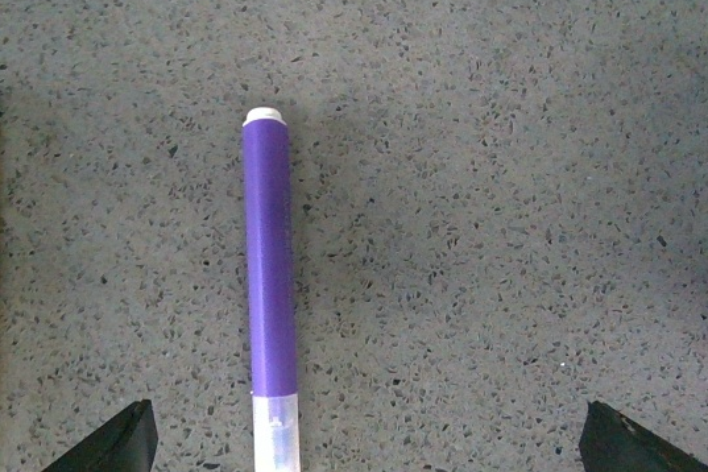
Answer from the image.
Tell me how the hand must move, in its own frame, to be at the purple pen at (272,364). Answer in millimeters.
left: 23 millimeters, down: 31 millimeters, forward: 62 millimeters
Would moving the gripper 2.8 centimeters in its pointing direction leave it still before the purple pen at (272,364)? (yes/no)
yes
